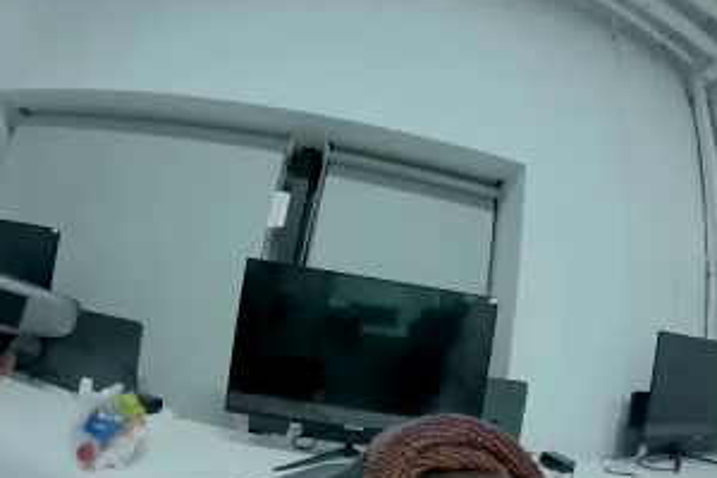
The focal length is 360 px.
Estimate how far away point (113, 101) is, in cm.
105.9
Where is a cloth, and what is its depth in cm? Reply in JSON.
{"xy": [393, 476], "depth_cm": 8.8}
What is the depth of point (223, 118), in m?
1.18
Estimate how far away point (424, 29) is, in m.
1.27
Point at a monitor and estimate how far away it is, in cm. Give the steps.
Pixel: (340, 350)
Edge pixels: (234, 334), (487, 374)
Size in pixels = √((487 - 234)² + (374 - 334)²) = 256 px
True size ≈ 61.3 cm
Distance = focal length · true size / size in pixels = 360 · 61.3 / 256 = 86.2 cm
